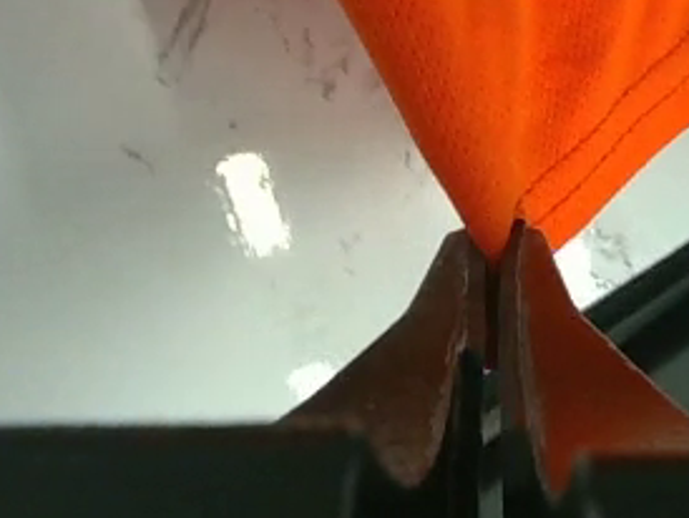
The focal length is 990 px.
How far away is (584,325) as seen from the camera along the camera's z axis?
0.104 m

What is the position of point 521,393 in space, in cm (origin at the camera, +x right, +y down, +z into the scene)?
(1.6, 1.2, 8.7)

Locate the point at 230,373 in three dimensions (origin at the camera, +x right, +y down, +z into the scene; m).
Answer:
(-0.020, 0.020, 0.190)

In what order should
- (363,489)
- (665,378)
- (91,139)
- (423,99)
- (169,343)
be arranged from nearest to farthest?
(363,489) → (423,99) → (91,139) → (169,343) → (665,378)

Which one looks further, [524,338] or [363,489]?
[524,338]

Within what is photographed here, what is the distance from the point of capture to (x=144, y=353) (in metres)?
0.180

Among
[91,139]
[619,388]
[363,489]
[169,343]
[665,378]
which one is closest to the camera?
[363,489]

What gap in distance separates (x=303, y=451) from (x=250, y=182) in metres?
0.145

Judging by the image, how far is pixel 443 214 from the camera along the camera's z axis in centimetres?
20.1

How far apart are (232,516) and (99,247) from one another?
0.460ft

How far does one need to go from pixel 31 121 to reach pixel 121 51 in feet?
0.056

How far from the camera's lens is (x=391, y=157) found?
19.0 cm

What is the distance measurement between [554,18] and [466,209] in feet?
0.136

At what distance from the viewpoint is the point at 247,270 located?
18.4cm

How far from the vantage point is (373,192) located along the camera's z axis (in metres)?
0.191

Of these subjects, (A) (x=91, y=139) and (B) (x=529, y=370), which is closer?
(B) (x=529, y=370)

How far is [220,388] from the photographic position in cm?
19.0

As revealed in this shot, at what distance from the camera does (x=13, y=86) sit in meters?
0.154

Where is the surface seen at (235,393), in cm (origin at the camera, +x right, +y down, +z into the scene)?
(-1.9, 2.4, 19.2)

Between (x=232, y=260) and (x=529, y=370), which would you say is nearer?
(x=529, y=370)

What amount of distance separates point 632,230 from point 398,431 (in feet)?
0.541

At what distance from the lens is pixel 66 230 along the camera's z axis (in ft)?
0.544
